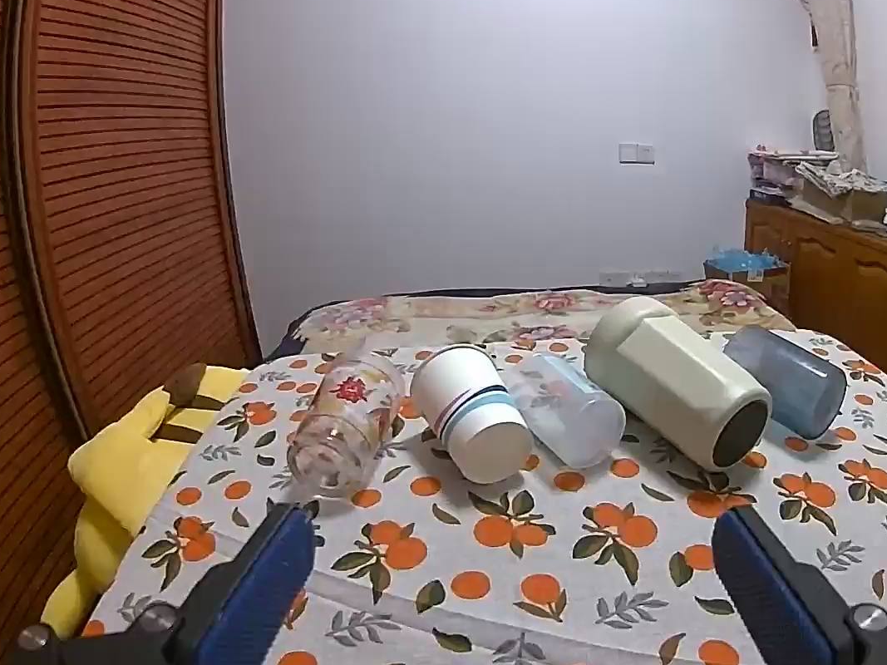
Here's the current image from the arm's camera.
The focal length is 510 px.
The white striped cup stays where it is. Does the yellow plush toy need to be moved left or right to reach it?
right
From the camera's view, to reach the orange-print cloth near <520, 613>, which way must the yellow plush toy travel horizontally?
right
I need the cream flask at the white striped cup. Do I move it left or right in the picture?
left
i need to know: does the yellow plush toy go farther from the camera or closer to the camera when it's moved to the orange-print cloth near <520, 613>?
closer
